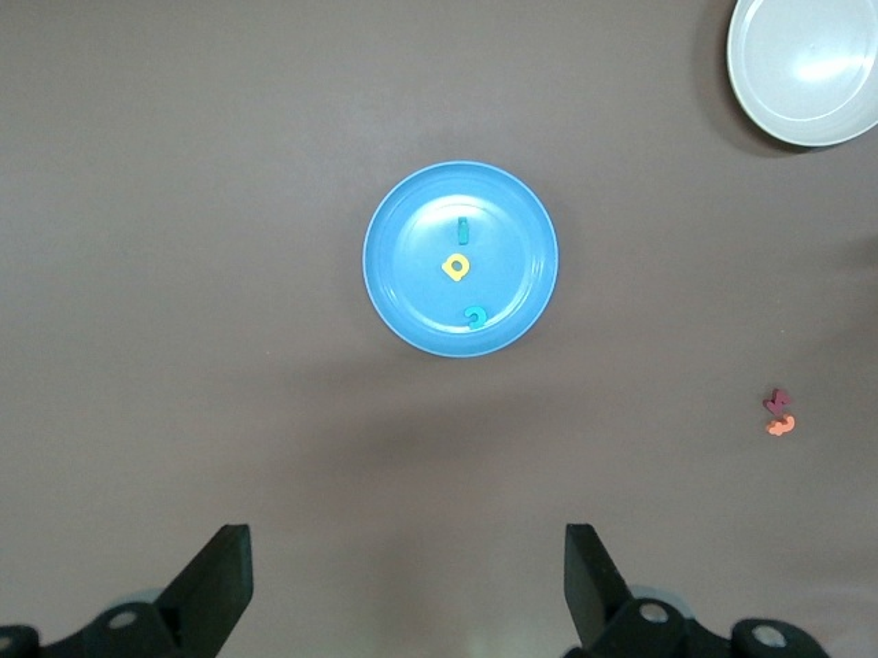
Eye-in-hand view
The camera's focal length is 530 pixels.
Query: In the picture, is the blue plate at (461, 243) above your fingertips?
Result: Yes.
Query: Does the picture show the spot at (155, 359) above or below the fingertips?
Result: The spot at (155, 359) appears above the fingertips in the picture.
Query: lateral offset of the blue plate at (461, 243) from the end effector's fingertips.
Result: Relative to the jaws, the side-to-side position of the blue plate is 1.1 inches to the right.
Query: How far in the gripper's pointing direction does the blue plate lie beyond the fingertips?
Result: The axial distance from the jaws to the blue plate is 15.6 inches.
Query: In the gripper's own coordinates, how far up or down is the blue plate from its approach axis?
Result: In the tool frame, the up-or-down offset from the tool line to the blue plate is 4.8 inches up.
